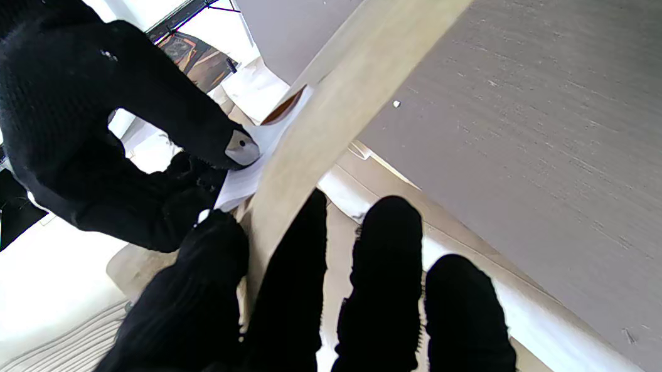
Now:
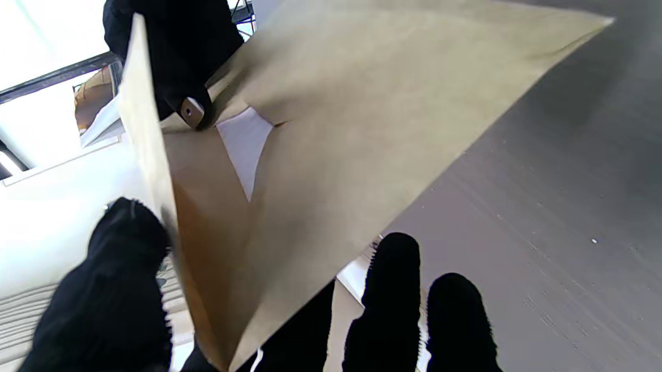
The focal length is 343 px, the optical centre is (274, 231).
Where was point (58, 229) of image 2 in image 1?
[101, 255]
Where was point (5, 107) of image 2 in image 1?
hidden
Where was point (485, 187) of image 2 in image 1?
[527, 116]
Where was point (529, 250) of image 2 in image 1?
[591, 174]
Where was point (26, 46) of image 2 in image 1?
hidden
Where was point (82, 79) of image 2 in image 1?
hidden
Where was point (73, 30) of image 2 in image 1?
hidden
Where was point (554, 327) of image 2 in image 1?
[634, 249]
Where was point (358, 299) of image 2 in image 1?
hidden
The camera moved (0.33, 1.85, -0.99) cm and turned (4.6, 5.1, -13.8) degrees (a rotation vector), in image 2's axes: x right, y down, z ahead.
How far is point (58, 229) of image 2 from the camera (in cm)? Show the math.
In image 1: (101, 255)
Lens distortion: small
Without the rotation = (101, 255) rotated by (-4.6, -5.1, 13.8) degrees = (56, 236)
Parallax in y = 236 - 229 = 7 px, too small to triangulate
Estimated depth ≈ 89.4 cm
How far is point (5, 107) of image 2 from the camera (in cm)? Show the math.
In image 1: hidden, so can't triangulate
Estimated depth ≈ 296.8 cm
